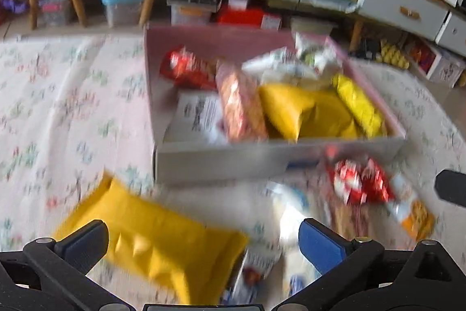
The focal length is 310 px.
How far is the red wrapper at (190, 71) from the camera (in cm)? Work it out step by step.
True size ≈ 3.5 cm
Edge pixels: (181, 87), (199, 58)
Size in the image = √((199 - 181)² + (87 - 58)²) = 34 px
Depth = focal length · true size / size in the image = 310 · 3.5 / 34 = 31.9 cm
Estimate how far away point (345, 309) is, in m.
0.057
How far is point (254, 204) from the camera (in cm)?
24.3
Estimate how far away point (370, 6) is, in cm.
94.4
